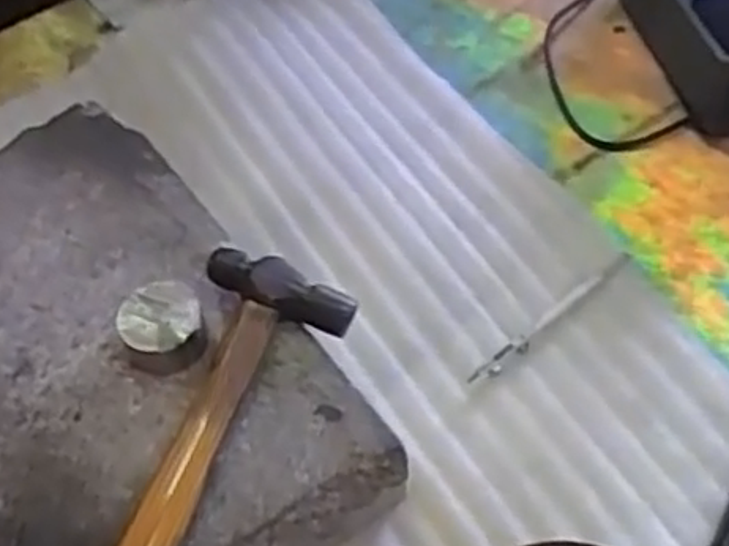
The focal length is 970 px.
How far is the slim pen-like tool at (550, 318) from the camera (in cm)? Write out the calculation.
Edges: (468, 384), (626, 255)
Actual size parallel to the image plane: about 9.9 cm
Size in pixels = sqrt((626 - 468)^2 + (384 - 255)^2) = 204 px
Depth = focal length * actual size / size in pixels = 970 * 9.9 / 204 = 47.1 cm
